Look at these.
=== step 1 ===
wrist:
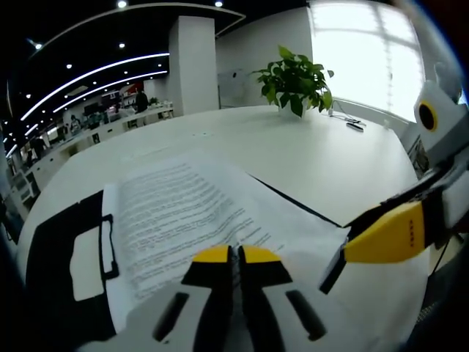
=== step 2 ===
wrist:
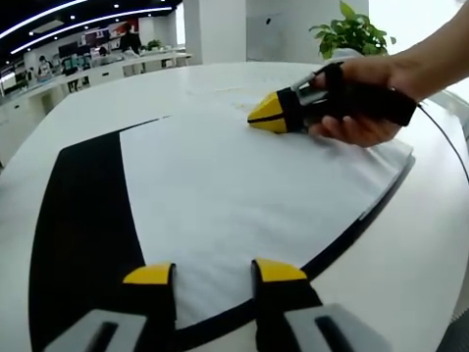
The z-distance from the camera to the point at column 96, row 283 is 103 millimetres.
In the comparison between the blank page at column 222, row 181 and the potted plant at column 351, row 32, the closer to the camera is the blank page.
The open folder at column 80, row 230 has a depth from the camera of 138 millimetres.
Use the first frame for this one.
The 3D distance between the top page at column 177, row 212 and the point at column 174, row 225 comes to 19 millimetres.
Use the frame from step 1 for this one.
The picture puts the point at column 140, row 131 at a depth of 656 millimetres.
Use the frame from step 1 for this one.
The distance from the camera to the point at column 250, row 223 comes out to 143 millimetres.
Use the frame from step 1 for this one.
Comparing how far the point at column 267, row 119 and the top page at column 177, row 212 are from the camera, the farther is the point at column 267, row 119.
